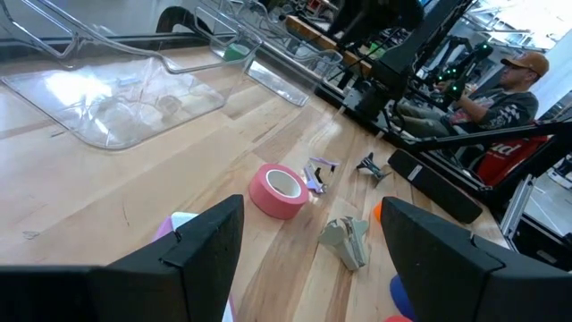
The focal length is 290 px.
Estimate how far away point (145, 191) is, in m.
0.26
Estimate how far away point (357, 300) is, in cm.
27.4
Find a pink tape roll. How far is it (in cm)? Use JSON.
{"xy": [277, 189], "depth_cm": 32.4}
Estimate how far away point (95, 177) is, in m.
0.24
